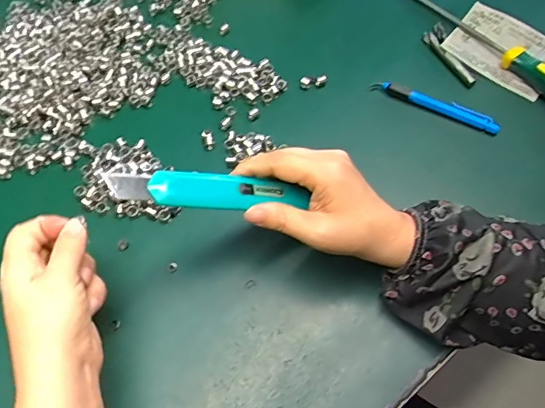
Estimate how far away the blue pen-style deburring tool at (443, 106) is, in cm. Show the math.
Opposite edges: (378, 82), (501, 129)
Real span across the line of sight ≈ 12.6 cm
Apparent span = √((501 - 378)² + (129 - 82)²) = 132 px
Focal length ≈ 470 px
Distance = focal length · real span / apparent span = 470 · 12.6 / 132 = 44.9 cm
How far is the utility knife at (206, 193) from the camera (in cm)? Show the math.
Opposite edges: (107, 185), (310, 195)
Real span across the line of sight ≈ 13.6 cm
Apparent span = √((310 - 107)² + (195 - 185)²) = 203 px
Distance = focal length · real span / apparent span = 470 · 13.6 / 203 = 31.5 cm
